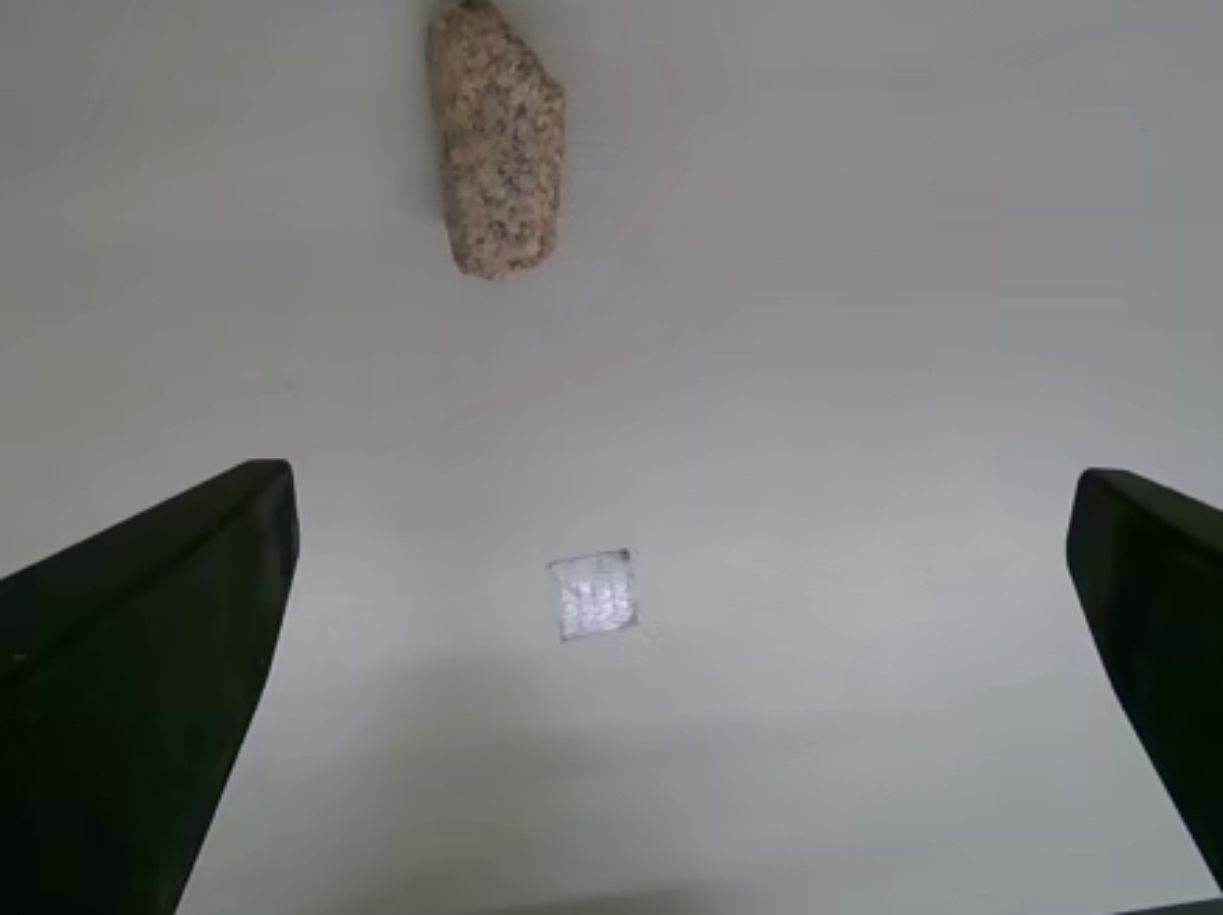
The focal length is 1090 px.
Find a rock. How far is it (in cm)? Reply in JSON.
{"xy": [496, 99], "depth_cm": 26.4}
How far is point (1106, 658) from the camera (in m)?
0.100
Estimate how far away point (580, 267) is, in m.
0.296
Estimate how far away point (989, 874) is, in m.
0.364
